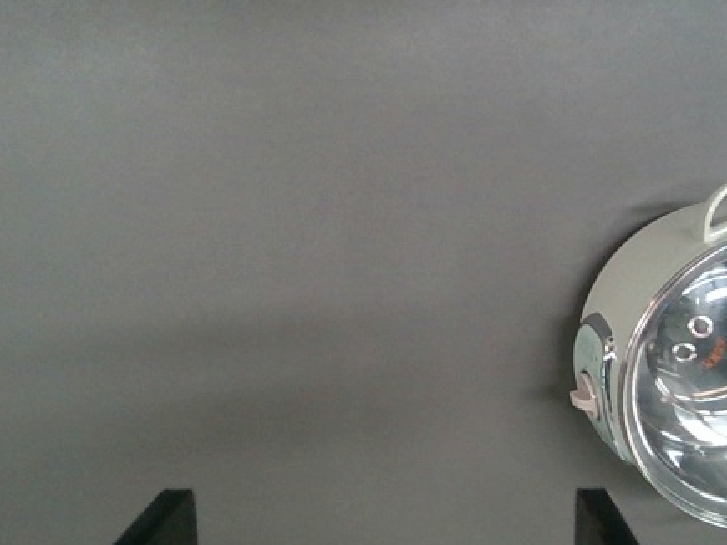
How far into the scene is point (376, 24), counting from the camera?
A: 54 cm
B: 34 cm
A
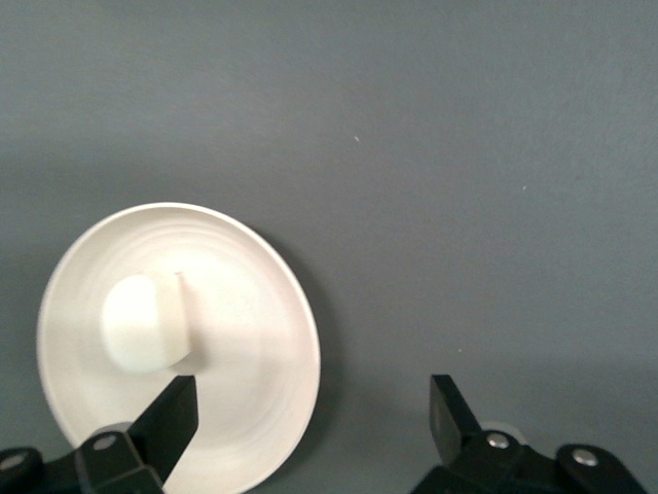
How far into the scene is point (130, 380), counting from the camera?
A: 29 cm
B: 55 cm
A
